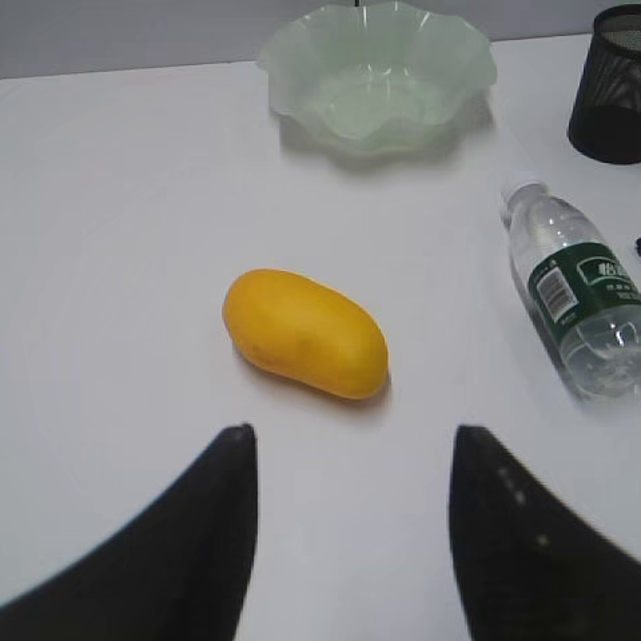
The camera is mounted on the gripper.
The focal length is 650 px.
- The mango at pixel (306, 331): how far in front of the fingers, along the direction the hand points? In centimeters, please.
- 25.8cm.
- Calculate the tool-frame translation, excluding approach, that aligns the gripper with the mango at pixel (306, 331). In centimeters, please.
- 2.3cm left, then 8.3cm down.
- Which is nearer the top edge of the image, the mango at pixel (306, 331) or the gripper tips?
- The mango at pixel (306, 331).
